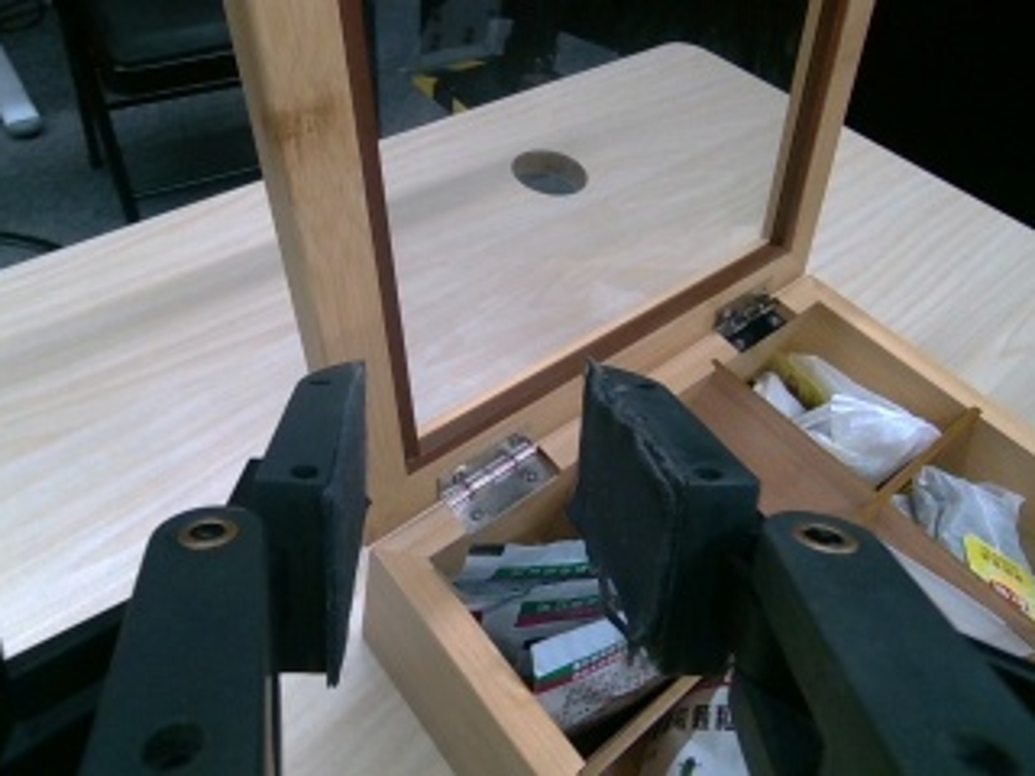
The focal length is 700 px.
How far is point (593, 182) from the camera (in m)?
0.213
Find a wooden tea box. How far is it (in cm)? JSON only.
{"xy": [596, 269], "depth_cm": 22.9}
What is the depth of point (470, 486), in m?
0.218
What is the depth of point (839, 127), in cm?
26.3
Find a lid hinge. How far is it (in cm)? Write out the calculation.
Position in the image: (509, 470)
Opposite edges: (482, 458), (513, 503)
Size in pixels = √((513 - 482)² + (503 - 458)²) = 55 px
Physical size ≈ 1.7 cm
Distance from the camera = focal length · physical size / size in pixels = 700 · 1.7 / 55 = 21.6 cm
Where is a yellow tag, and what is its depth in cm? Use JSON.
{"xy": [994, 567], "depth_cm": 23.2}
